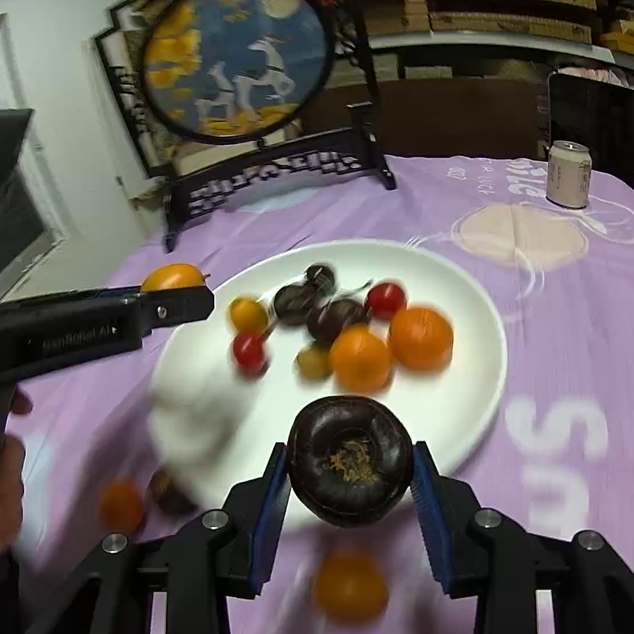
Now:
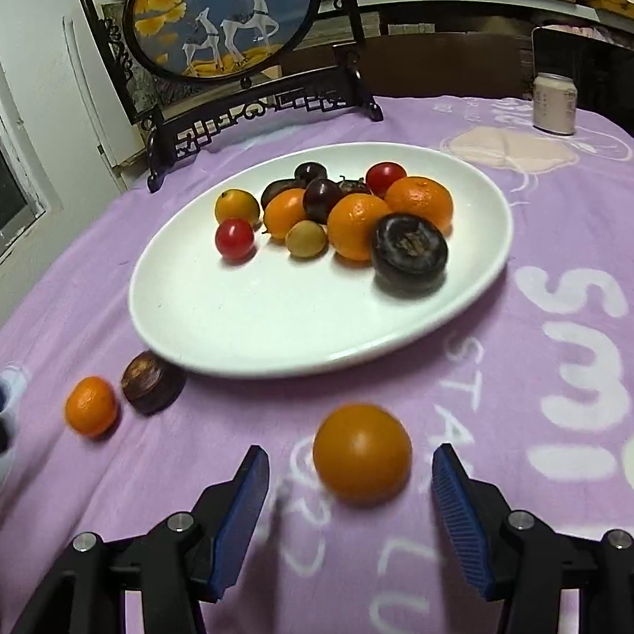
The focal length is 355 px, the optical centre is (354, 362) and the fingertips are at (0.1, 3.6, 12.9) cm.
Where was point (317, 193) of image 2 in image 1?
[319, 324]
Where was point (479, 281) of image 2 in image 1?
[469, 436]
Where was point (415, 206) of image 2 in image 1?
[416, 346]
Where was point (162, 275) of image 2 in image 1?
[179, 380]
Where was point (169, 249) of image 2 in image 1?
[186, 351]
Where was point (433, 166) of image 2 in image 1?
[437, 282]
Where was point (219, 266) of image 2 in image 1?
[233, 378]
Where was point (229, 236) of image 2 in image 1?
[242, 352]
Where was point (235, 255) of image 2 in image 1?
[247, 371]
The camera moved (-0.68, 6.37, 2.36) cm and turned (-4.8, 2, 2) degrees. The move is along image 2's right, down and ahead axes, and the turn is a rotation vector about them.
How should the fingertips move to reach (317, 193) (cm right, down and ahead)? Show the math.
Same point in image 1: (319, 324)
Lens distortion: too large to triangulate
Estimated depth ≈ 20.4 cm
Right of the camera ≈ -2.3 cm
Down from the camera ≈ -10.6 cm
From the fingertips = (right, down, depth) - fingertips = (-2.3, -10.6, 20.4) - (0.1, 3.6, 12.9) = (-2.4, -14.2, 7.5) cm
Would closing now pinch that exact spot? no
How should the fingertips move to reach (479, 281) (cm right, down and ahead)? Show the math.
Same point in image 1: (469, 436)
Lens distortion: too large to triangulate
Estimated depth ≈ 14.9 cm
Right of the camera ≈ 5.6 cm
Down from the camera ≈ -3.6 cm
From the fingertips = (right, down, depth) - fingertips = (5.6, -3.6, 14.9) - (0.1, 3.6, 12.9) = (5.5, -7.2, 2.0) cm
Would closing now pinch that exact spot? no
